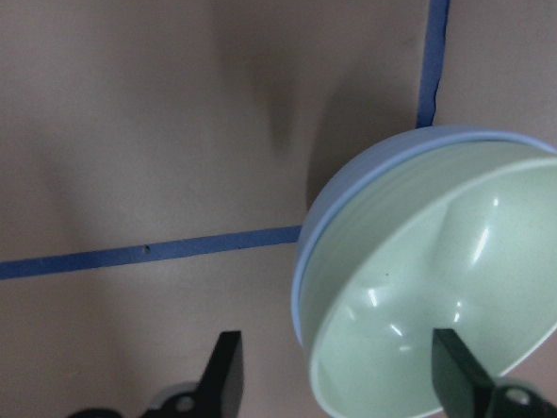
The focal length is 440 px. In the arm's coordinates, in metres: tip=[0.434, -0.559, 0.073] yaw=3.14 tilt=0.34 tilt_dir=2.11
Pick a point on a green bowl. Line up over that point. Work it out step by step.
Green bowl: pixel (474, 239)
Going straight down, the gripper lands at: (299, 246)
Offset right in the image ≈ 0.087 m
Offset up in the image ≈ 0.005 m
Image right, in the arm's axes = (cos(yaw), sin(yaw)) = (cos(3.14), sin(3.14)) = (-1.000, 0.002)
Image up, in the arm's axes = (-sin(yaw), cos(yaw)) = (-0.002, -1.000)
Move = offset right × image right + offset up × image up = 0.087 × (-1.000, 0.002) + 0.005 × (-0.002, -1.000) = (-0.087, -0.005) m
New position = tip + move = (0.434, -0.559) + (-0.087, -0.005) = (0.347, -0.564) m
Distance to move = √((-0.087)² + (-0.005)²) = 0.087 m
Lined up before the move (within 0.02 m)? 0.087 ≥ 0.02, so no
